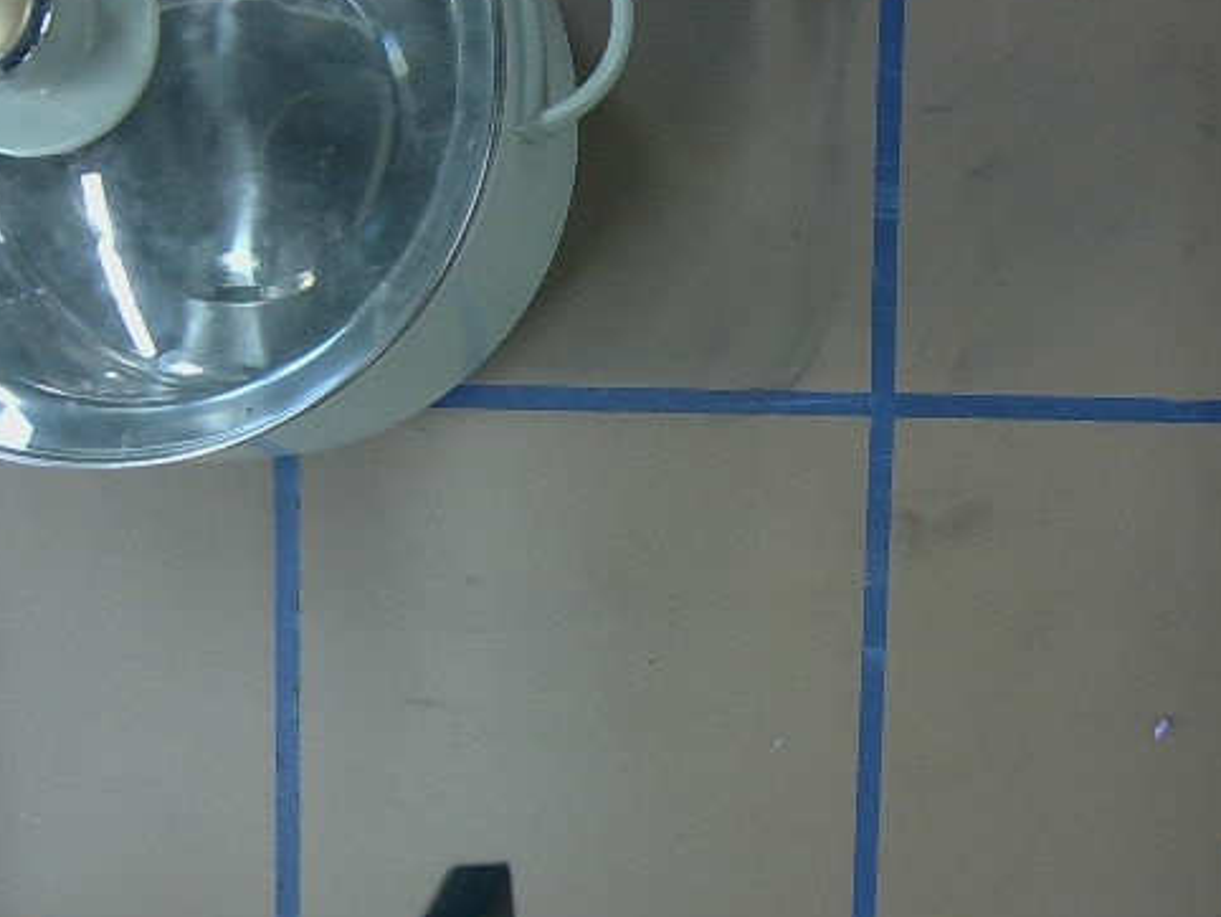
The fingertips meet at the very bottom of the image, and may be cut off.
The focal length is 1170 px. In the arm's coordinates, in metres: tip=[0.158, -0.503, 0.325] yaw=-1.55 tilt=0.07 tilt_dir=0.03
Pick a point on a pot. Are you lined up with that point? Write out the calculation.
Pot: at (272, 100)
Going straight down, the gripper lands at: (809, 572)
Gap right in the picture ≈ -0.184 m
Gap up in the picture ≈ 0.178 m
Picture right, in the arm's axes = (cos(yaw), sin(yaw)) = (cos(-1.55), sin(-1.55)) = (0.021, -1.000)
Picture up, in the arm's axes = (-sin(yaw), cos(yaw)) = (1.000, 0.021)
Move = gap right * picture right + gap up * picture up = -0.184 * (0.021, -1.000) + 0.178 * (1.000, 0.021) = (0.174, 0.188) m
Target = tip + move = (0.158, -0.503) + (0.174, 0.188) = (0.332, -0.315) m
Length of the move = sqrt(0.174^2 + 0.188^2) = 0.256 m
Lined up (within 0.02 m)? 0.256 >= 0.02, so no
